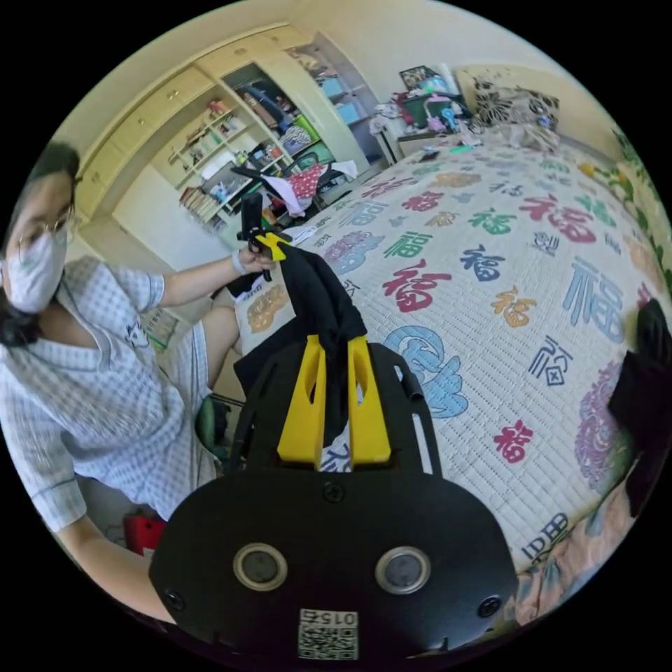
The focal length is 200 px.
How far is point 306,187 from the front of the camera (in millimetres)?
990

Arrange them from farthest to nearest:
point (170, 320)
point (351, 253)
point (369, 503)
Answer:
point (170, 320)
point (351, 253)
point (369, 503)

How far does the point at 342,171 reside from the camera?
0.943 metres

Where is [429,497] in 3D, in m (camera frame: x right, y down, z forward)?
(0.026, 0.044, 0.042)

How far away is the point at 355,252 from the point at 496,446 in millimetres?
487

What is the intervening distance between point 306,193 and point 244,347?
1.078 metres

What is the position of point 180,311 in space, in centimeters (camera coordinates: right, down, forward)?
(-181.9, -35.7, 182.4)

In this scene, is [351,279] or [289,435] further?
[351,279]

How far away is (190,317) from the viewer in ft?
6.405

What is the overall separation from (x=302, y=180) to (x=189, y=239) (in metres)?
2.030

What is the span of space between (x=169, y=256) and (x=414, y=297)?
126.08 inches

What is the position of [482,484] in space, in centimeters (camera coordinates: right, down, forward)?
(15.8, 15.3, 14.3)

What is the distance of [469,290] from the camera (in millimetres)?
260

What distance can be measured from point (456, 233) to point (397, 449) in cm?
43.5

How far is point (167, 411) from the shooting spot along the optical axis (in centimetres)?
31.5

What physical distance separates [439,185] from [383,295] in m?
0.493

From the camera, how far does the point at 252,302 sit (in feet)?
2.089

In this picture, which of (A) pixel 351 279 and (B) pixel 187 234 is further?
(B) pixel 187 234

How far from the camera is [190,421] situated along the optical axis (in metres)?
0.394

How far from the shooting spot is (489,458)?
0.505 ft

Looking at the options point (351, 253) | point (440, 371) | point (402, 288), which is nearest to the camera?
point (440, 371)

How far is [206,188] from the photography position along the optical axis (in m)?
1.586

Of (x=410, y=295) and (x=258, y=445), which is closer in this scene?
(x=258, y=445)
